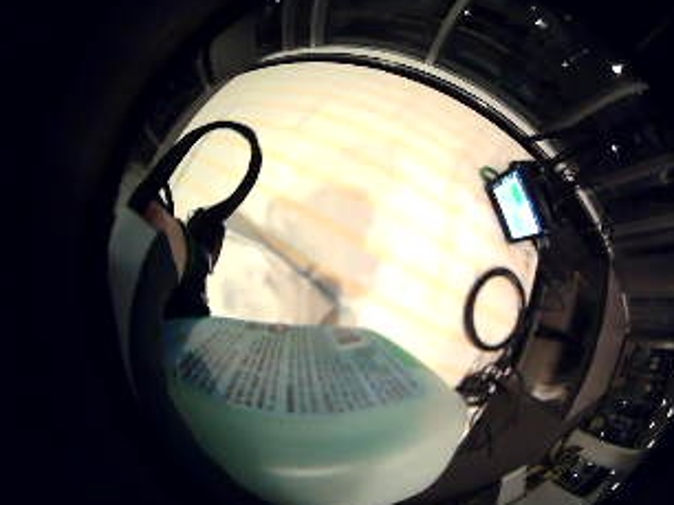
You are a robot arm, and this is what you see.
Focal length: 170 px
From this vantage point, how far off is the surface at column 430, row 307?
[a] 359 mm
[b] 217 mm
[c] 131 mm
[d] 79 mm
[b]
Please report the distance between the lens and the surface at column 388, row 166.
[a] 255 mm
[b] 674 mm
[c] 415 mm
[a]
Need depth of the surface at column 276, row 151 from the camera.
[a] 288 mm
[b] 825 mm
[c] 581 mm
[d] 409 mm
[a]
What is the distance between the camera and the surface at column 401, row 241?
[a] 235 mm
[b] 374 mm
[a]
Find the depth of the surface at column 485, row 199.
[a] 222 mm
[b] 108 mm
[a]
What is the distance between the camera and the surface at column 349, row 219?
[a] 251 mm
[b] 413 mm
[a]
How far does the surface at column 355, row 201 lie from the point of view of this shot?
[a] 590 mm
[b] 254 mm
[c] 387 mm
[d] 899 mm
[b]
